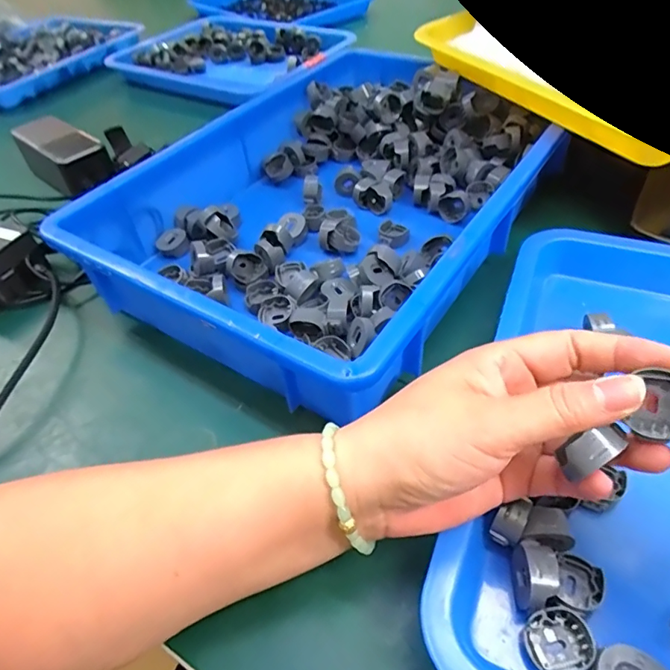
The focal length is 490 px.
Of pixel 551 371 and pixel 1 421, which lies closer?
pixel 551 371

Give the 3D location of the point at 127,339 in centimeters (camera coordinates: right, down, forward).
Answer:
(-16.5, 0.3, 39.5)

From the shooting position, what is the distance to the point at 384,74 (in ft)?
2.015

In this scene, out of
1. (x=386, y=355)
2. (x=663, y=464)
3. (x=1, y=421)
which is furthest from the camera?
(x=1, y=421)

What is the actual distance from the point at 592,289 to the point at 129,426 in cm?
36.9

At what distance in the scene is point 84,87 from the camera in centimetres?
78.2

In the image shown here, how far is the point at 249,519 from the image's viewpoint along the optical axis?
8.17 inches

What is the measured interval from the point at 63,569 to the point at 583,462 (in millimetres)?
217

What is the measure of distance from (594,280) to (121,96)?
0.733 m

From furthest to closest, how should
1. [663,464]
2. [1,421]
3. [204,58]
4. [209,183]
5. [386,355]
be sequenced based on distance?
[204,58] → [209,183] → [1,421] → [386,355] → [663,464]

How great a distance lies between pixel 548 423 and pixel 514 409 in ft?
0.044

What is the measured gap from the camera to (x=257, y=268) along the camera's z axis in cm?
41.8

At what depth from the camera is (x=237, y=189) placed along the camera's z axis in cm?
52.2

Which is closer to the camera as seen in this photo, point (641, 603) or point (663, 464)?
point (663, 464)

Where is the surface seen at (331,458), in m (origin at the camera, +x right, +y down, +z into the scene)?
(-0.001, 0.053, 0.214)

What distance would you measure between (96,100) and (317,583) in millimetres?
793

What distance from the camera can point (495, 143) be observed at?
479 millimetres

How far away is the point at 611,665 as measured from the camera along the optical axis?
211 millimetres

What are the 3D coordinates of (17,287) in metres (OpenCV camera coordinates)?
(-0.278, -0.042, 0.434)

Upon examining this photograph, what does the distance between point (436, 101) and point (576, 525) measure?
1.345 ft

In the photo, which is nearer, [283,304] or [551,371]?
[551,371]

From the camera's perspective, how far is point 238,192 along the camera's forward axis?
523 millimetres

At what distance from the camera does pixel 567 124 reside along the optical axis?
16.37 inches
